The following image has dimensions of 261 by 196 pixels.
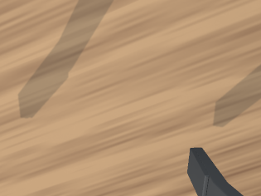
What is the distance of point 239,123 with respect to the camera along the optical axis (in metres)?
0.196

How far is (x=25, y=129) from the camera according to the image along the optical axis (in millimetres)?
187

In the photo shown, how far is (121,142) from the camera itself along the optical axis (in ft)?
0.639

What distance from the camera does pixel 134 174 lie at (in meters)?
0.205

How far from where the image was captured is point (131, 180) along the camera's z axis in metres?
0.206
